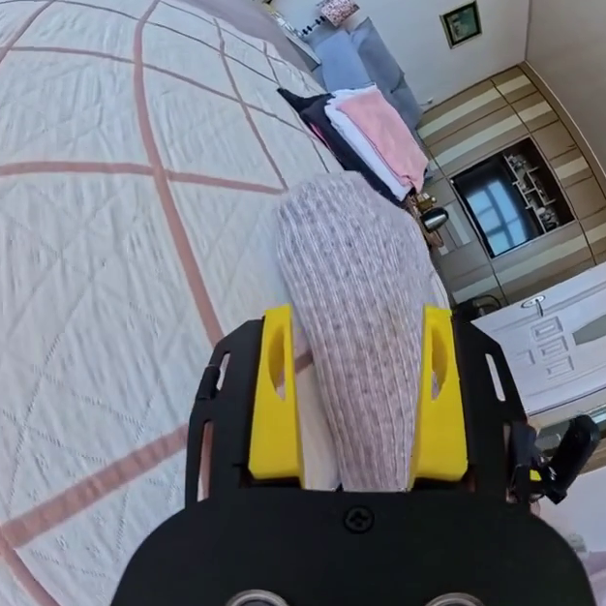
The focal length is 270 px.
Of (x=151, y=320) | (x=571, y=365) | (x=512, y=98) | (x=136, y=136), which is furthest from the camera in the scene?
(x=512, y=98)

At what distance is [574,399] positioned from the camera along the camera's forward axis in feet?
4.517

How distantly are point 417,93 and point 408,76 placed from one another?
43.6cm

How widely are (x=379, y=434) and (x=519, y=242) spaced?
13.448 ft

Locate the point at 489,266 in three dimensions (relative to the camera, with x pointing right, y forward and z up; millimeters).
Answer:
(2578, 3191, 535)

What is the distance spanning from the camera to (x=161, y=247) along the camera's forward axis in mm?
193

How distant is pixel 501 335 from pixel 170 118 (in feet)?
7.828

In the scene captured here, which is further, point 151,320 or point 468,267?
point 468,267

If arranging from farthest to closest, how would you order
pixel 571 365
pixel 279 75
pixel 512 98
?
1. pixel 512 98
2. pixel 571 365
3. pixel 279 75

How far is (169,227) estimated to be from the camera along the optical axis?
20.6 centimetres

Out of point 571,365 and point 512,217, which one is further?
point 512,217

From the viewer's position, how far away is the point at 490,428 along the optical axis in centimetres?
5.9

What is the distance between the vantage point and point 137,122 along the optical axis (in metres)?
0.215

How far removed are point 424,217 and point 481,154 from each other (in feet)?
6.706

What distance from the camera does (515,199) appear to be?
2876 mm

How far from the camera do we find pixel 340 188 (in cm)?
23.3

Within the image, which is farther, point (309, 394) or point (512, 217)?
point (512, 217)

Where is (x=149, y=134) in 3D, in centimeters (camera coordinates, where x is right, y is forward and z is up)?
(-16.0, 22.2, 16.6)

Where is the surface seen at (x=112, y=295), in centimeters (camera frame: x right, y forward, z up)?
(-12.3, 15.4, 0.5)

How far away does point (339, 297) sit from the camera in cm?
21.8

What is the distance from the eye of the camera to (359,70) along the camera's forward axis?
5.007ft

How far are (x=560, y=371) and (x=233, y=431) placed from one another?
2.525 metres

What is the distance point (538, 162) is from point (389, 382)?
443.4 centimetres
